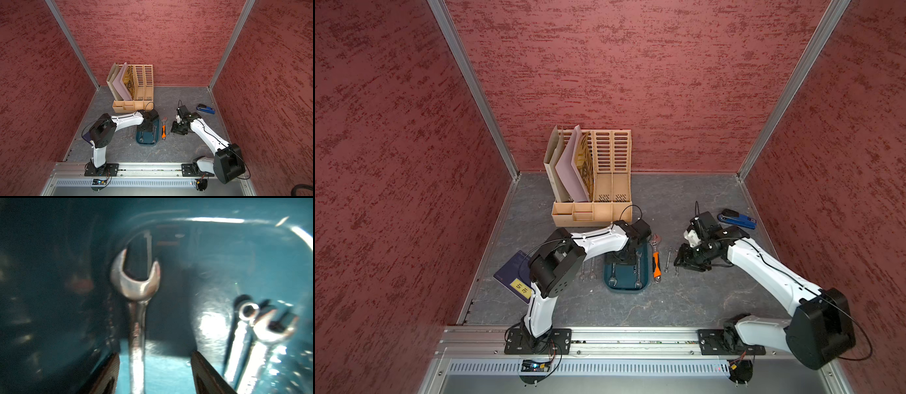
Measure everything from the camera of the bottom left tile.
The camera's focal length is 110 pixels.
what correction lines the end effector up with the wrench at (137,299)? horizontal and vertical
A rough figure will do. 13 mm to the left and 50 mm up
how far forward must the claw go to be level with the wrench at (137,299)
A rough figure will do. 7 mm
